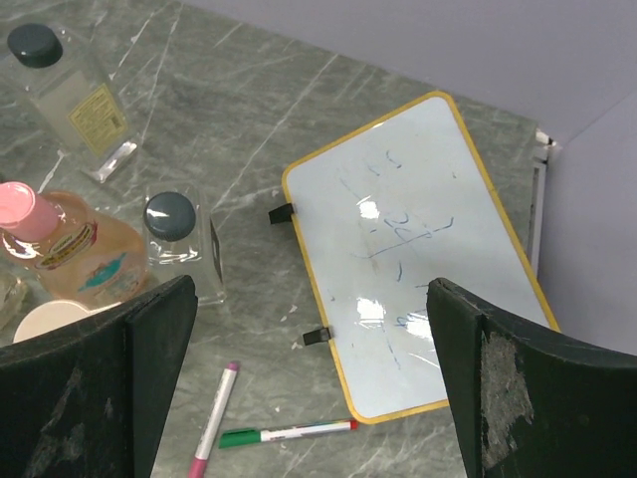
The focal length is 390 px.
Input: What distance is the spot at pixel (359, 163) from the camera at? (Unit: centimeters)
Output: Approx. 43.4 cm
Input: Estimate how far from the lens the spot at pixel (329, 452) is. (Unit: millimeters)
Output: Approx. 403 mm
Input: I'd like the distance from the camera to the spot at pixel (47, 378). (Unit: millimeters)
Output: Approx. 67 mm
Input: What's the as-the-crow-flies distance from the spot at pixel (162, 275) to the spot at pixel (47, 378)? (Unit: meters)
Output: Approx. 0.243 m
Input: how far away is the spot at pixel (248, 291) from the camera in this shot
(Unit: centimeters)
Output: Approx. 44.9 cm
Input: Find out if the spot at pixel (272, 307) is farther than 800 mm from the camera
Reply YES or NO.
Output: NO
